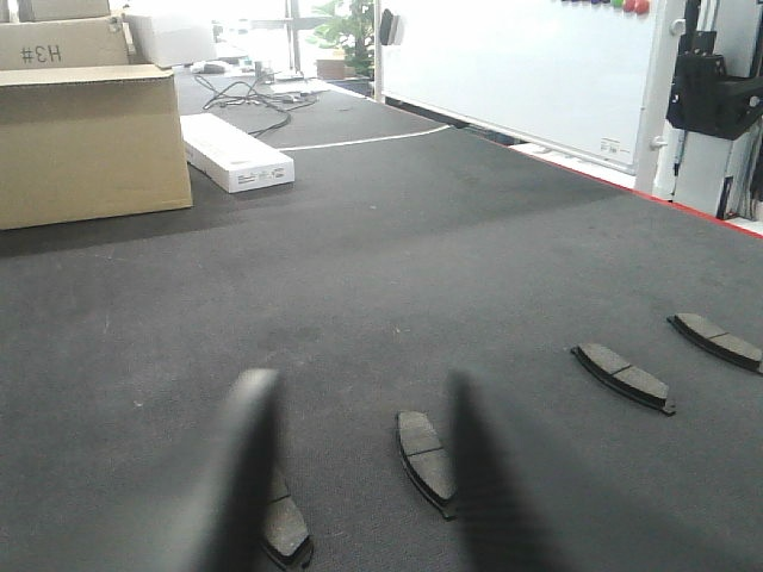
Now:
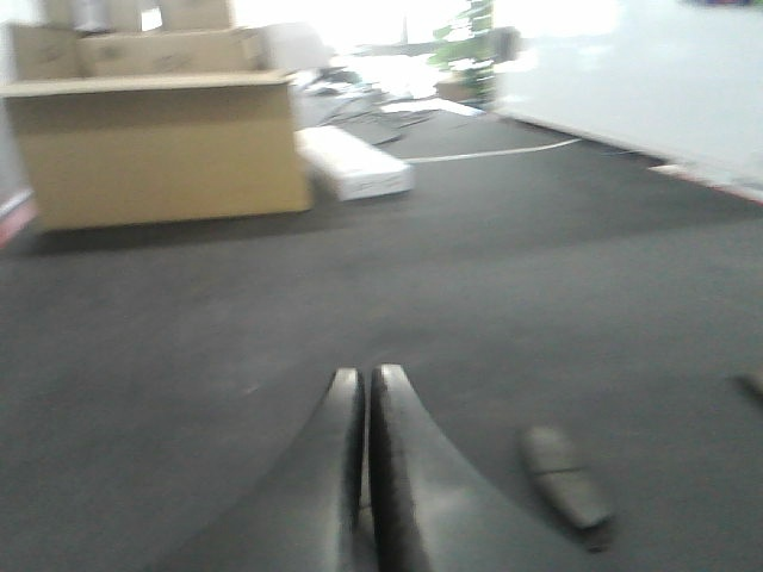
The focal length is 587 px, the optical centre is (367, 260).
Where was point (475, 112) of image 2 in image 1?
[358, 94]
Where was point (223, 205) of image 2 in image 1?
[100, 206]
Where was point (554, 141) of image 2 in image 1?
[434, 125]
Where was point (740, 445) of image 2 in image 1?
[574, 411]
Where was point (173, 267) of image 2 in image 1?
[48, 278]
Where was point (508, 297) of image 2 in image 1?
[386, 288]
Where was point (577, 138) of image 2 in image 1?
[454, 122]
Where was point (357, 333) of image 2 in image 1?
[243, 335]
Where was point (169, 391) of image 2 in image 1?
[52, 413]
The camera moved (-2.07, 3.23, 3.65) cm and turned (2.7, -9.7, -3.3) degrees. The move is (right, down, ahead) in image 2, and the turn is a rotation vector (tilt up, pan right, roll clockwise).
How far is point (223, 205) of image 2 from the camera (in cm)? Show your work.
Match in image 1: (100, 206)
Lens distortion: small
Corrected for the turn = (100, 206) rotated by (-2.7, 9.7, 3.3) degrees = (216, 225)
Parallax in y = 225 - 205 = 20 px
Pixels from centre = 225 - 260 = -35 px
Depth = (focal length * move down - pixels from centre * move ahead) / parallax = (587 * 3.23 - (-35) * 3.65) / 20 = (1896.01 - (-127.75)) / 20 = 2023.76 / 20 = 101.2 cm
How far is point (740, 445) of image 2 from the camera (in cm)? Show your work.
Match in image 1: (574, 411)
Lens distortion: small
Corrected for the turn = (574, 411) rotated by (-2.7, 9.7, 3.3) degrees = (687, 470)
Parallax in x = 687 - 740 = -53 px
Pixels from centre = 687 - 367 = 320 px
Depth = (focal length * move right - pixels from centre * move ahead) / parallax = (587 * (-2.07) - 320 * 3.65) / (-53) = (-1215.09 - 1168) / (-53) = -2383.09 / (-53) = 45.0 cm
